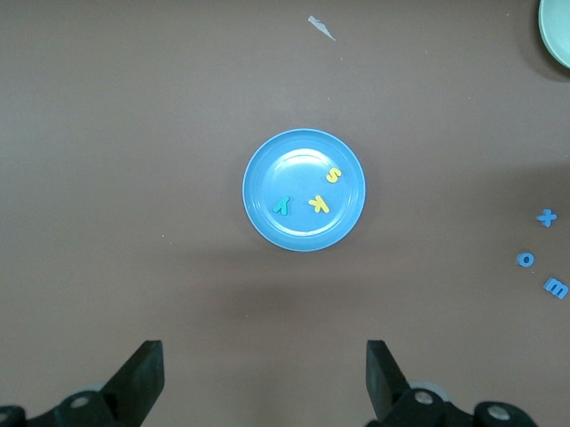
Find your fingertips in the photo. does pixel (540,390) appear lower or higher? lower
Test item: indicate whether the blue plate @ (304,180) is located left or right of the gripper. right
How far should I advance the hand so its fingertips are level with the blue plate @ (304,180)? 41.4 centimetres
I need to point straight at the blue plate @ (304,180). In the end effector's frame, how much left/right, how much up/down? 3.6 centimetres right, 8.8 centimetres up
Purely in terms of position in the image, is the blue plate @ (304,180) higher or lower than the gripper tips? higher
